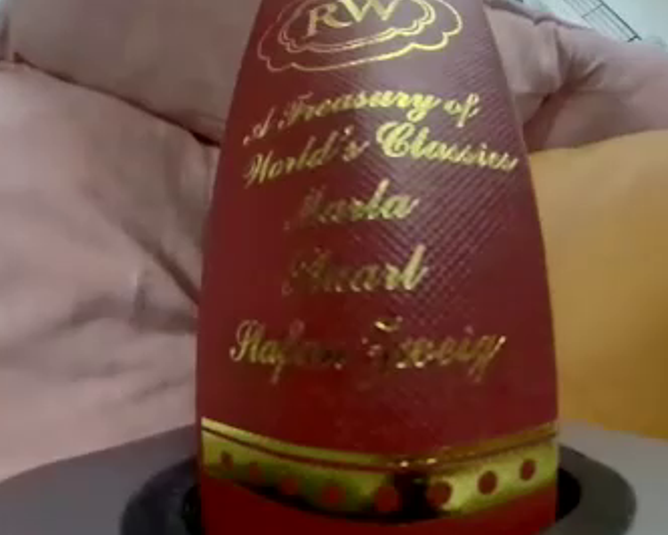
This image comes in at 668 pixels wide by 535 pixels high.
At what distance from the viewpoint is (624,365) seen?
13.2 cm

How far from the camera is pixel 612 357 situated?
137 millimetres

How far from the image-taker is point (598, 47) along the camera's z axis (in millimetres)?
202

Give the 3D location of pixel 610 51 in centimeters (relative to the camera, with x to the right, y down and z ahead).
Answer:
(29.2, -23.7, 20.2)

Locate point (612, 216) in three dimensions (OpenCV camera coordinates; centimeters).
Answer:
(19.3, -3.5, 15.8)

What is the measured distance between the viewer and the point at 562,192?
181 millimetres

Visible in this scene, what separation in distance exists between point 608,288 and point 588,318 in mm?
25

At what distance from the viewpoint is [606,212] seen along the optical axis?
0.161 metres

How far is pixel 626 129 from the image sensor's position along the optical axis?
225 mm

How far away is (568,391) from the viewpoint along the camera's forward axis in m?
0.144

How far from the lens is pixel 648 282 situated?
0.136 m

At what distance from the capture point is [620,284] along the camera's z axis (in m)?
0.146

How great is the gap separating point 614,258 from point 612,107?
0.212m

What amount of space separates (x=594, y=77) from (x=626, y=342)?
0.898ft

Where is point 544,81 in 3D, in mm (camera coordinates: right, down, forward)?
(184, -168, 205)
